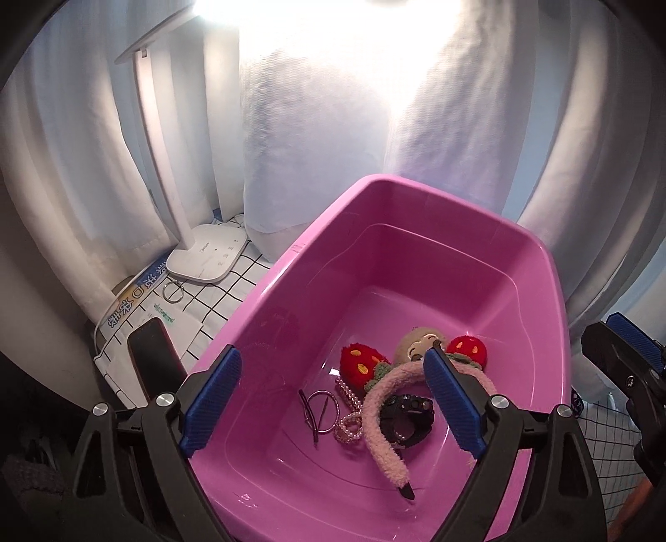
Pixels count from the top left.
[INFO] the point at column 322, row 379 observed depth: 30.5 cm
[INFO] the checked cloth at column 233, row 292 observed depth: 39.0 cm
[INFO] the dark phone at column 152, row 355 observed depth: 29.6 cm
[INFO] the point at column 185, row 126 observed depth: 34.7 cm
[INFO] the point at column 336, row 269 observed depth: 26.9 cm
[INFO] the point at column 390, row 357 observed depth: 32.9 cm
